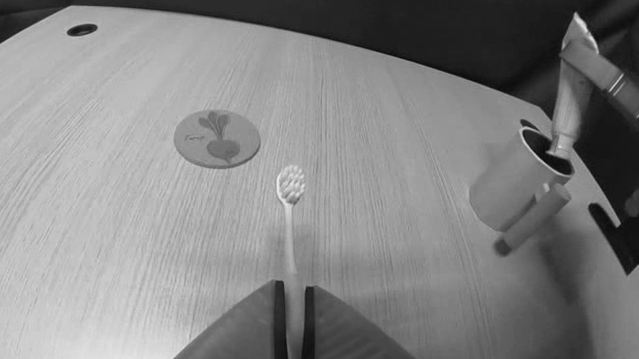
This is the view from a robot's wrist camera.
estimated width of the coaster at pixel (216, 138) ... 84 mm
